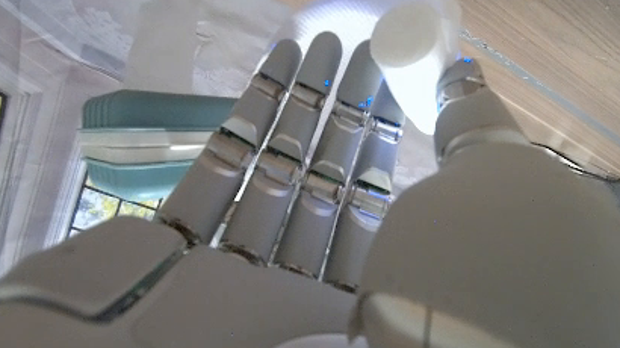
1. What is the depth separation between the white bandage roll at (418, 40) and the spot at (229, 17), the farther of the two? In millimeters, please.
426
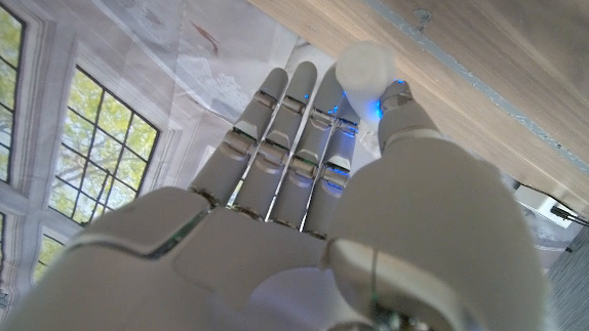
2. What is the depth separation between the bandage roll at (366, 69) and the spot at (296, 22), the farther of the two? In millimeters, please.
269
